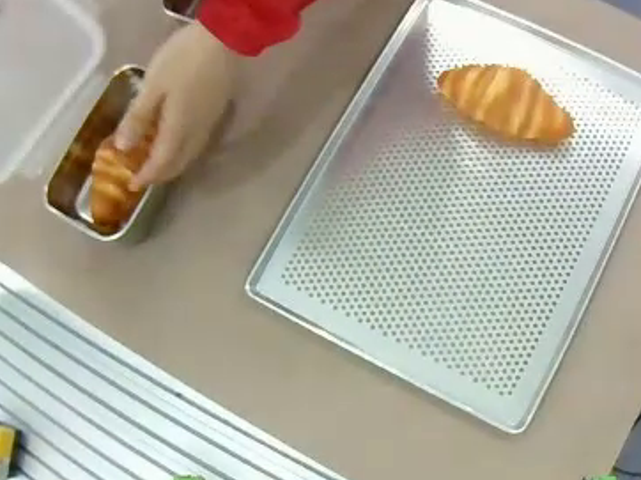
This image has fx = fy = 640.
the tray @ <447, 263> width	31.1 cm
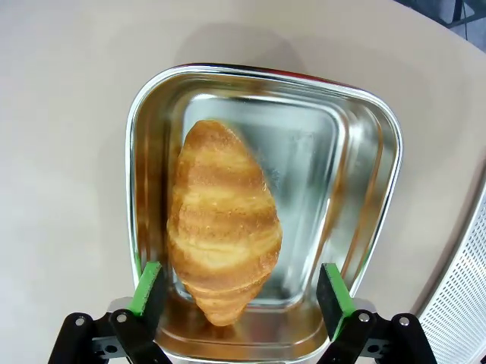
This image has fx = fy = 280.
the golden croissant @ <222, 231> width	6.3 cm
